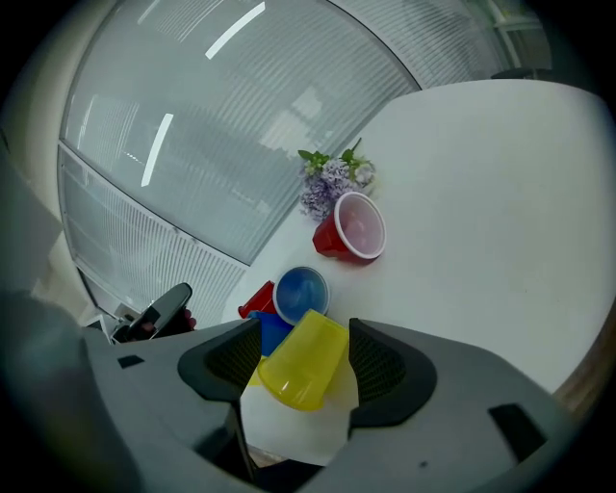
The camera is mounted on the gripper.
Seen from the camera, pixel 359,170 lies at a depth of 18cm.
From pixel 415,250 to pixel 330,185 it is 16cm.
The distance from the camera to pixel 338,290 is 18cm.
